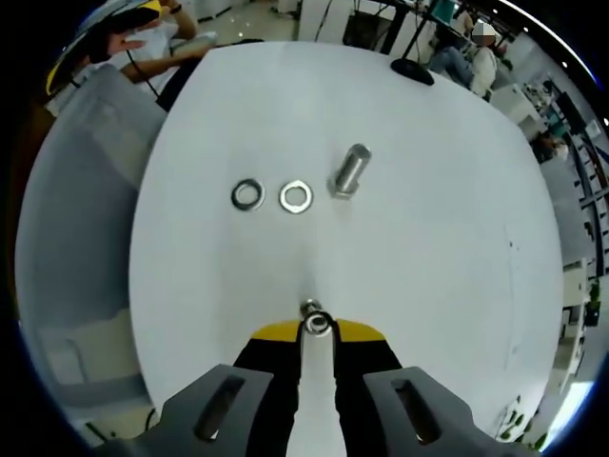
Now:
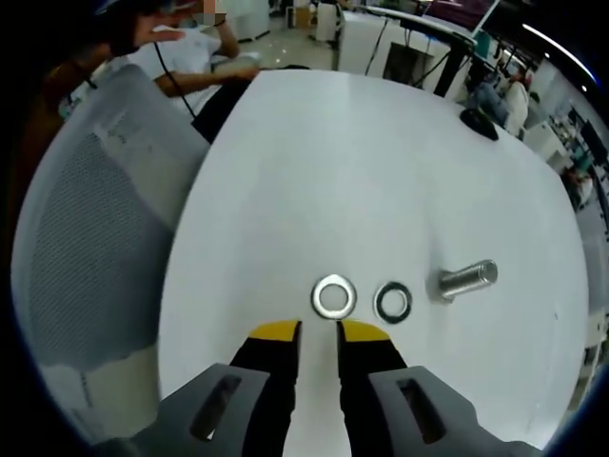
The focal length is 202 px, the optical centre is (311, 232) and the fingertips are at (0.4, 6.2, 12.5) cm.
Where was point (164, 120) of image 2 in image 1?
[134, 102]
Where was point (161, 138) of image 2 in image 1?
[132, 116]
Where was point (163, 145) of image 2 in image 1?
[134, 121]
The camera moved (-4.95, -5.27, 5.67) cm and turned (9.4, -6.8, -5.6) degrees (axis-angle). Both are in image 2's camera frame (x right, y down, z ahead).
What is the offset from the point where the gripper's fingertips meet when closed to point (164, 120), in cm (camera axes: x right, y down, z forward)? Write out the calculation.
Match in image 1: (134, 102)
Lens distortion: too large to triangulate
Depth ≈ 15.4 cm
Right of the camera ≈ -16.5 cm
Down from the camera ≈ -12.6 cm
Offset = (right, down, depth) - fingertips = (-16.5, -12.6, 15.4) - (0.4, 6.2, 12.5) = (-16.9, -18.8, 2.9) cm
Between the fingers? no
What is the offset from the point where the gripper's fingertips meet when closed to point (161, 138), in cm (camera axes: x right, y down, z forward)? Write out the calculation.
Match in image 1: (132, 116)
Lens distortion: too large to triangulate
Depth ≈ 15.8 cm
Right of the camera ≈ -16.6 cm
Down from the camera ≈ -10.4 cm
Offset = (right, down, depth) - fingertips = (-16.6, -10.4, 15.8) - (0.4, 6.2, 12.5) = (-17.0, -16.6, 3.3) cm
Between the fingers? no
